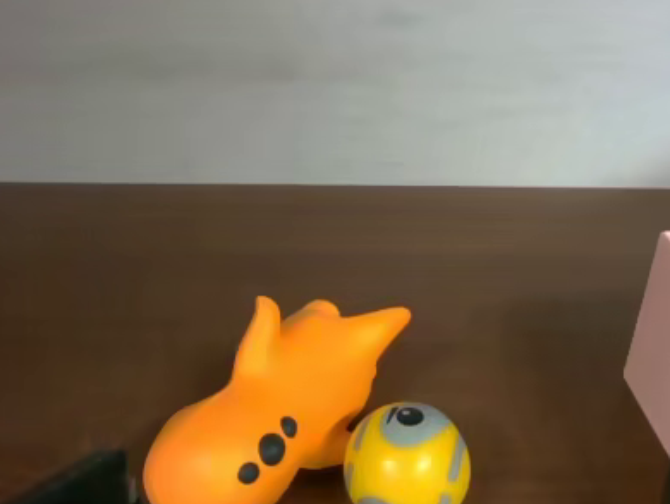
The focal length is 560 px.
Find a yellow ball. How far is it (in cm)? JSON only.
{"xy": [406, 463], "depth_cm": 23.5}
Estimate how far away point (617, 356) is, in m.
0.370
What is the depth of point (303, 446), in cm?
26.3
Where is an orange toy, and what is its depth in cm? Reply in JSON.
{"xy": [263, 430], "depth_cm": 24.9}
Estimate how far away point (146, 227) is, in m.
0.535
